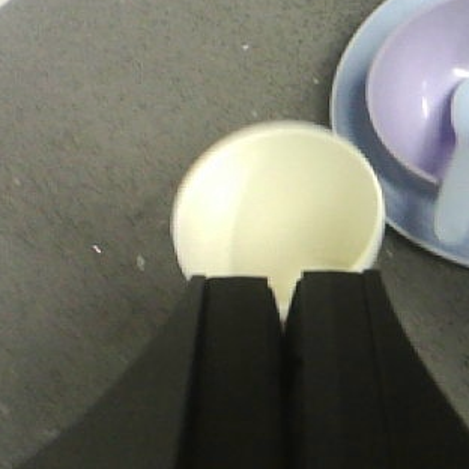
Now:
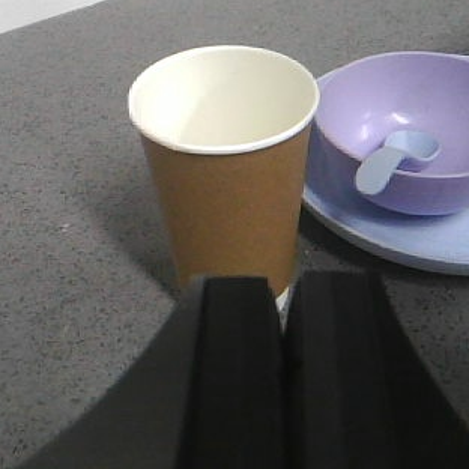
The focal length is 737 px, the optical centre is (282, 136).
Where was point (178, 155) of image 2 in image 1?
hidden
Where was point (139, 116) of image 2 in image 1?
[192, 246]
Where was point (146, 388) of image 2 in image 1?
on the gripper
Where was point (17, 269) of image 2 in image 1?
[112, 320]
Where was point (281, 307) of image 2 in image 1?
hidden
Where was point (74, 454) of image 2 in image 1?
on the gripper
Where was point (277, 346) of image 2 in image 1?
on the gripper
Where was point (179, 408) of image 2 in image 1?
on the gripper
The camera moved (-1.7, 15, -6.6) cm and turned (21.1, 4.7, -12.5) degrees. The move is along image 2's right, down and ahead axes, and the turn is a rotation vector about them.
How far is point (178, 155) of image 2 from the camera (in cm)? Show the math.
Same point in image 1: hidden, so can't triangulate
Estimated depth ~ 31.4 cm
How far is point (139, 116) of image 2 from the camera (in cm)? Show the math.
Same point in image 1: (192, 246)
Lens distortion: small
Corrected for the turn = (192, 246) rotated by (-21.1, -4.7, 12.5) degrees = (56, 522)
Disparity in y = 522 - 116 = 406 px
Pixels from centre = 522 - 136 = 386 px
Depth = (focal length * move down - pixels from centre * move ahead) / disparity = (737 * 15 - 386 * (-6.6)) / 406 = (11055 - (-2547.6)) / 406 = 13602.6 / 406 = 33.5 cm
